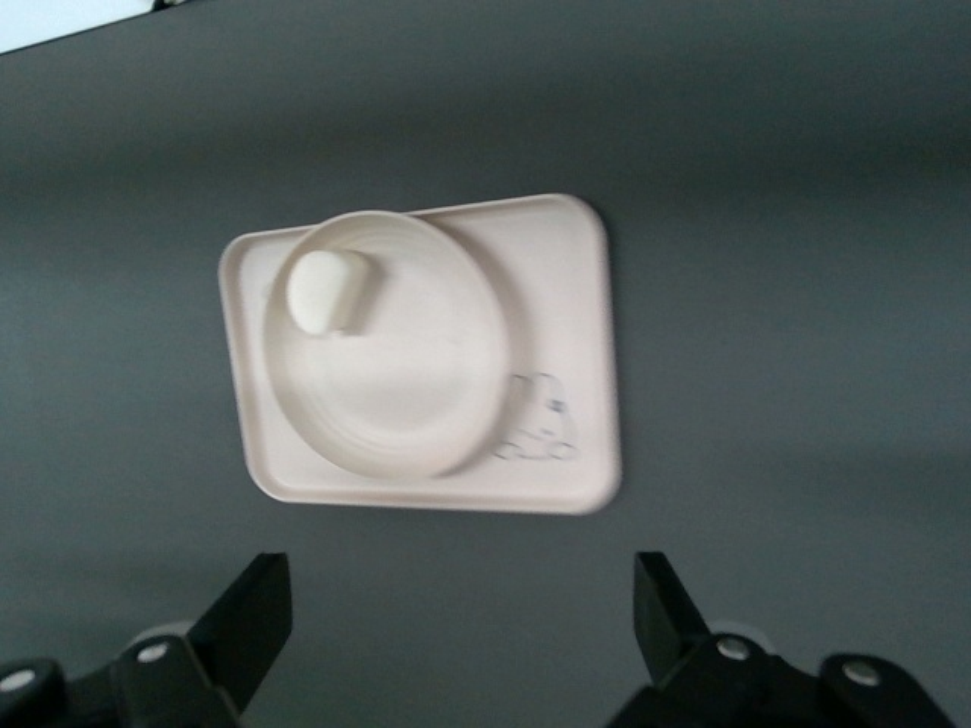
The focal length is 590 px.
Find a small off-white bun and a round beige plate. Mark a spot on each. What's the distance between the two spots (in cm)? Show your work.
Small off-white bun: at (328, 293), depth ~ 41.7 cm
Round beige plate: at (411, 389), depth ~ 44.4 cm
Offset across the image ~ 8.9 cm
Depth offset = 44.4 - 41.7 = 2.7 cm
Straight-line distance = sqrt(offset across the image**2 + depth offset**2) = sqrt(8.9**2 + 2.7**2) = 9.3 cm
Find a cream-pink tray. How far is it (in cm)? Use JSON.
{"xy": [578, 290], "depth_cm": 39.5}
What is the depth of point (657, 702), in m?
0.085
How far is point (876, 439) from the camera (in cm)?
36.2
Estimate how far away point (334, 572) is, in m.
0.493
